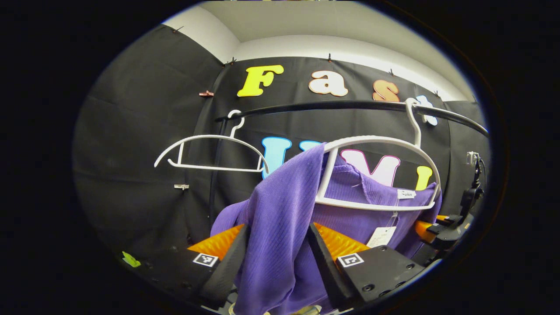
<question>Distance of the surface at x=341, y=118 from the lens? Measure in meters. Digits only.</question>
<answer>0.653</answer>
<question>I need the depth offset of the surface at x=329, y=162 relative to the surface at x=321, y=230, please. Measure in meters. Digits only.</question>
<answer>0.022</answer>
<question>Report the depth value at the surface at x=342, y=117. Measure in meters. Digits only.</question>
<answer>0.653</answer>
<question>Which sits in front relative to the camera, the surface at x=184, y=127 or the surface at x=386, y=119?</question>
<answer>surface at x=386, y=119</answer>
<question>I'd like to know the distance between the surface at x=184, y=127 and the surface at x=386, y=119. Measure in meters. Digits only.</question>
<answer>1.233</answer>
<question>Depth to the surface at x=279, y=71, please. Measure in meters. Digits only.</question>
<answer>0.807</answer>
